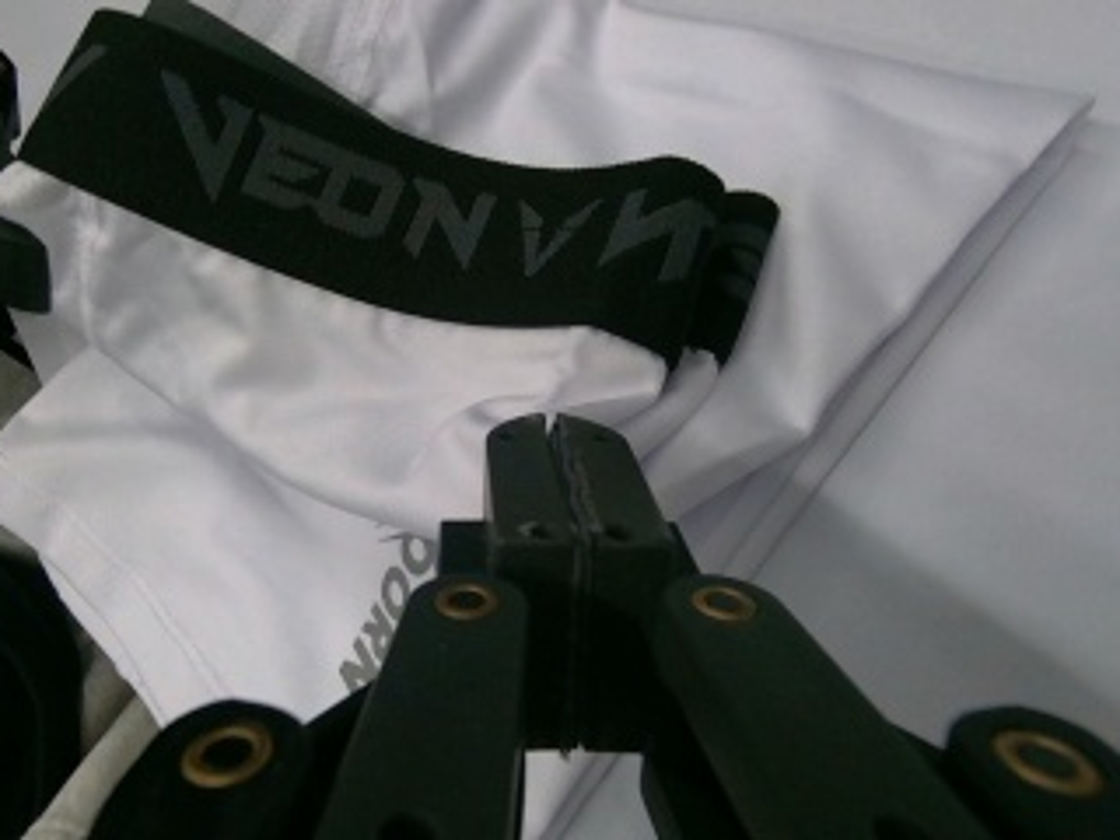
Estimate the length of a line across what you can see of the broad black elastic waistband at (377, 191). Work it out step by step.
Actual size ≈ 14.0 cm
Edges: (48, 105), (749, 290)
Size in pixels = √((749 - 48)² + (290 - 105)²) = 725 px
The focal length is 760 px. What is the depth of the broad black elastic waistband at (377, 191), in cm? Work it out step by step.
Depth = focal length × actual size / size in pixels = 760 × 14.0 / 725 = 14.7 cm
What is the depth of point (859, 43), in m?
0.17
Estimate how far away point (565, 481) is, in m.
0.09
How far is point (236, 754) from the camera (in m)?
0.06
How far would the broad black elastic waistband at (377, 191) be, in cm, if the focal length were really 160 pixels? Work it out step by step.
Depth = focal length × actual size / size in pixels = 160 × 14.0 / 725 = 3.1 cm
